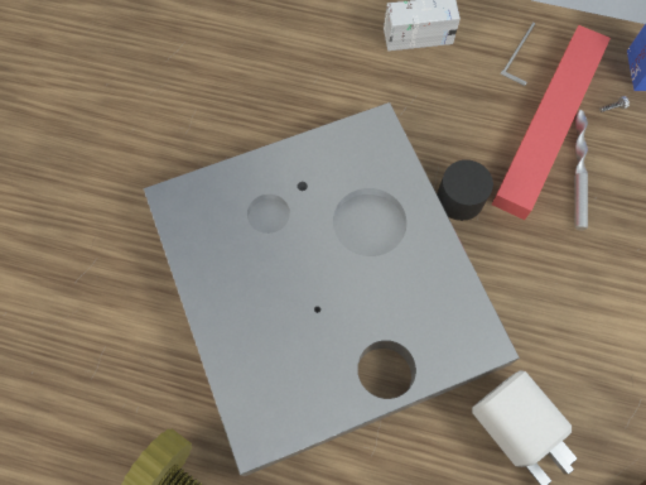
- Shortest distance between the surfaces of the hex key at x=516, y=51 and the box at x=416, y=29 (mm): 45
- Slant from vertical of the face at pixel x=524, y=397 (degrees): 90
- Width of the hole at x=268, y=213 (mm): 30
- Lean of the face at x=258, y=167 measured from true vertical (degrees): 90
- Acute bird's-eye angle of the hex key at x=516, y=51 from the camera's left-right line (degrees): 58
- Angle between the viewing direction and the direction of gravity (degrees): 21
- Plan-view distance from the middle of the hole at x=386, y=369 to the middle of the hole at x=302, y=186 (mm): 139
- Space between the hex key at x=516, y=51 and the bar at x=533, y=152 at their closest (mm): 16
